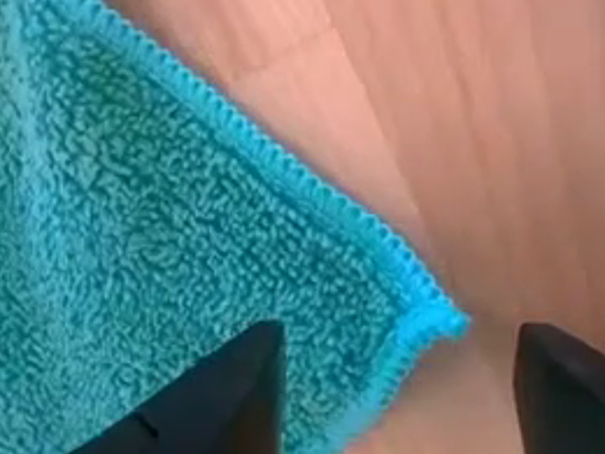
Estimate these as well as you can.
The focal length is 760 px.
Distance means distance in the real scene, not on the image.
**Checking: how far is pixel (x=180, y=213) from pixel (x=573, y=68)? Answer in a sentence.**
A straight line from pixel (x=180, y=213) to pixel (x=573, y=68) would be 2.7 in long.

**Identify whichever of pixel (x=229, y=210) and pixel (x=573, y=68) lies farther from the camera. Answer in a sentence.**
Between pixel (x=573, y=68) and pixel (x=229, y=210), the one that lies farther from the camera is pixel (x=229, y=210).

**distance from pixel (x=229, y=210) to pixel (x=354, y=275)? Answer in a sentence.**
The distance separating pixel (x=229, y=210) and pixel (x=354, y=275) is roughly 1.0 in.

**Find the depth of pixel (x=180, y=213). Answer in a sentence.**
The distance between the lens and pixel (x=180, y=213) is 5.2 in.

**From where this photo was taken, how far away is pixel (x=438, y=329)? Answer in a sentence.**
Along the camera's viewing axis, pixel (x=438, y=329) is 4.5 in out.

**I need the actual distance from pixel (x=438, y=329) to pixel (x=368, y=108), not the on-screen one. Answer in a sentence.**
The Euclidean distance from pixel (x=438, y=329) to pixel (x=368, y=108) measures 1.4 in.

